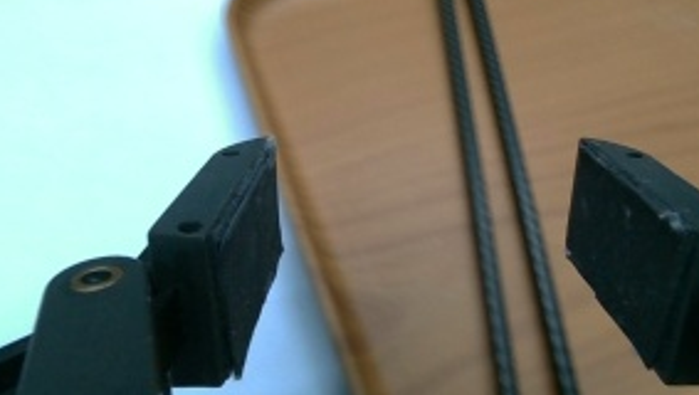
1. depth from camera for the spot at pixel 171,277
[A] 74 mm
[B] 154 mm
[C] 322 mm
A
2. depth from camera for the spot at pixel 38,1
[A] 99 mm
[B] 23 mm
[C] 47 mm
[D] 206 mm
D
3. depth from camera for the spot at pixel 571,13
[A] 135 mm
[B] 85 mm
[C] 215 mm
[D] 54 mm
C
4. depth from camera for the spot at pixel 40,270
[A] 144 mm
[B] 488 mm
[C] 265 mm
A
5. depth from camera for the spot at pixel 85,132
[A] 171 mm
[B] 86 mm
A
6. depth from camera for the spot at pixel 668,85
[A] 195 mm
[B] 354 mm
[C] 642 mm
A
